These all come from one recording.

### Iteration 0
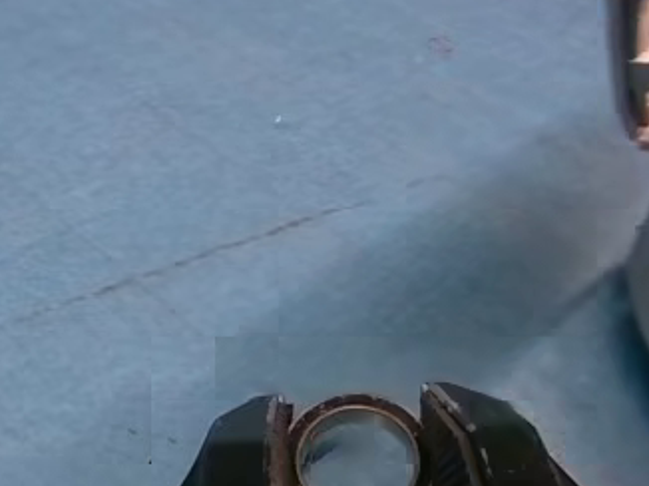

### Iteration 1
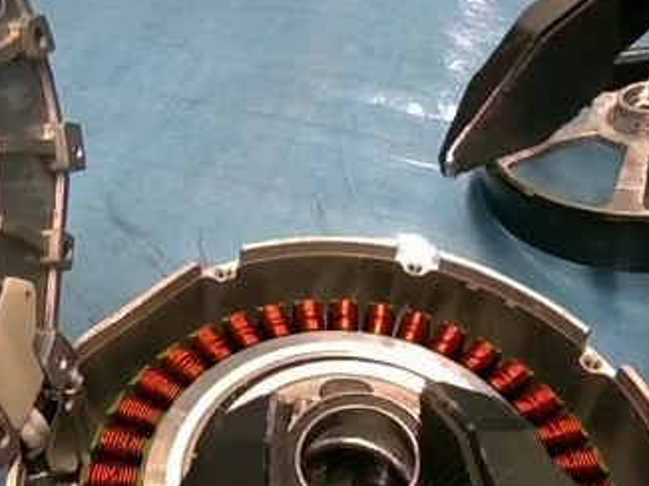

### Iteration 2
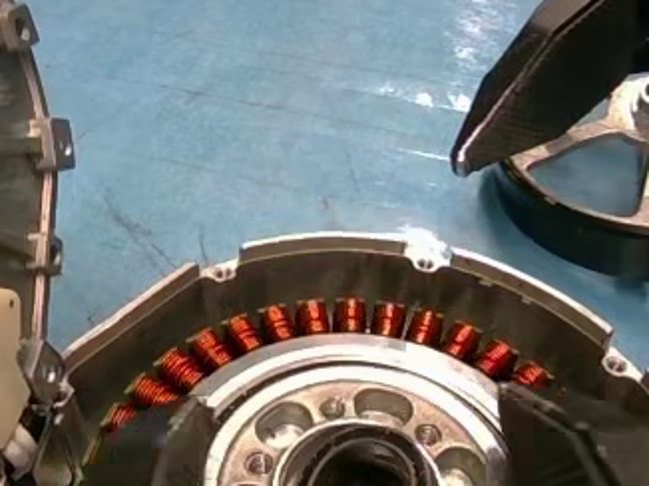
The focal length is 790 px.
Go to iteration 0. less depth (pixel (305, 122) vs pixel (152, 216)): pixel (152, 216)
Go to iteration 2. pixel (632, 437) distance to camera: 86 mm
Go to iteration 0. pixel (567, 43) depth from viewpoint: 235 mm
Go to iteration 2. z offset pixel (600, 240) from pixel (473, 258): 47 mm
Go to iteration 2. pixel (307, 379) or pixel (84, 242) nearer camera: pixel (307, 379)
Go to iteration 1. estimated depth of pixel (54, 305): 115 mm
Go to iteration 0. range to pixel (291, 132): 179 mm
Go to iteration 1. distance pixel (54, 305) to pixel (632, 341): 126 mm
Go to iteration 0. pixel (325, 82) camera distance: 197 mm
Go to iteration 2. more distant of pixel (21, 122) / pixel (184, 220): pixel (184, 220)
